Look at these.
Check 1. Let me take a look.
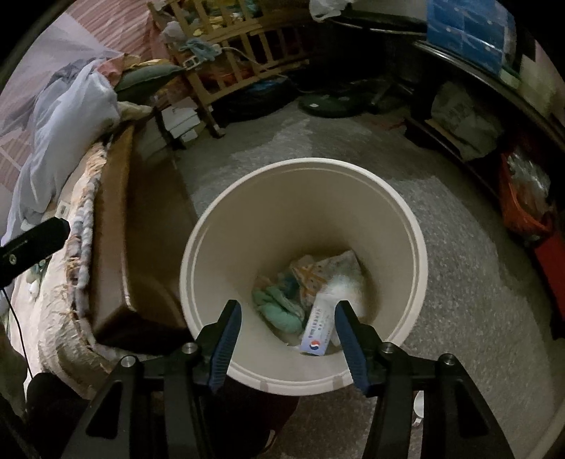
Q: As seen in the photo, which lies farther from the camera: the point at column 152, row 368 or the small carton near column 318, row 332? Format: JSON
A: {"result": "small carton near column 318, row 332"}
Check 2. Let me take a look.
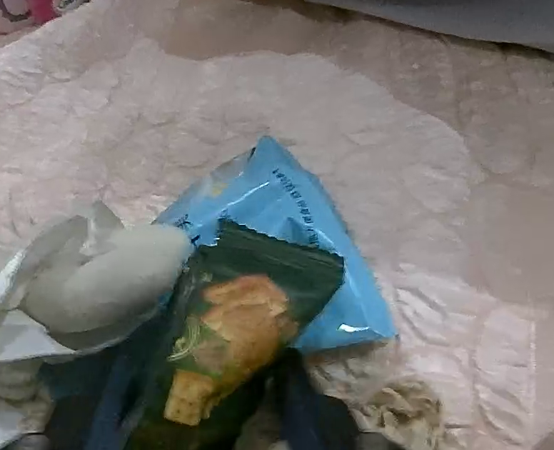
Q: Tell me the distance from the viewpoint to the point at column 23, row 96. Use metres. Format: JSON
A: {"result_m": 0.236}
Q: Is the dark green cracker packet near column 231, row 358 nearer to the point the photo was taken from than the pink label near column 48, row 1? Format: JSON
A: {"result": true}
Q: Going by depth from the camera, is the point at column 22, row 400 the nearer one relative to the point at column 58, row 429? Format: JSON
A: {"result": false}
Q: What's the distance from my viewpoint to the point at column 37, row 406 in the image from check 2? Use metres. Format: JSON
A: {"result_m": 0.126}
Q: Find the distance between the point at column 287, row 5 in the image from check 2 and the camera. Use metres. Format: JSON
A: {"result_m": 0.239}
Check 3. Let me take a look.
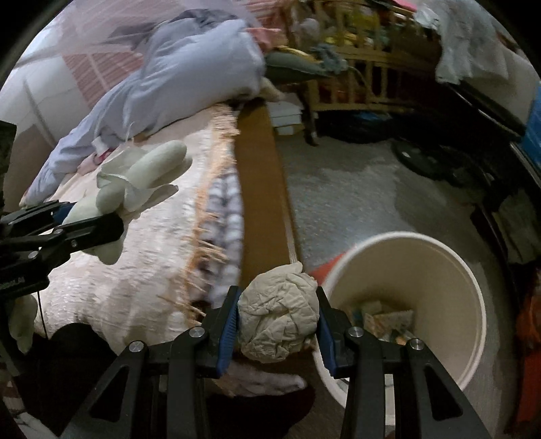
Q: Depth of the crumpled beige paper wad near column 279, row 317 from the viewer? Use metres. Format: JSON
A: {"result_m": 0.087}
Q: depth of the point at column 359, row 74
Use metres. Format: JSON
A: {"result_m": 0.676}
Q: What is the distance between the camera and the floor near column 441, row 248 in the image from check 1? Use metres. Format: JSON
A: {"result_m": 0.518}
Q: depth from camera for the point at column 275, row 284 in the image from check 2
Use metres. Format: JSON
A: {"result_m": 0.101}
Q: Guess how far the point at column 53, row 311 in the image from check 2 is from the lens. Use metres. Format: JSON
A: {"result_m": 0.104}
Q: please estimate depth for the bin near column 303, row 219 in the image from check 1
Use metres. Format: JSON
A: {"result_m": 0.350}
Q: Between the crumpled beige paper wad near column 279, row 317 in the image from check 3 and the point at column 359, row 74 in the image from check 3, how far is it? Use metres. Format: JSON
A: {"result_m": 1.065}
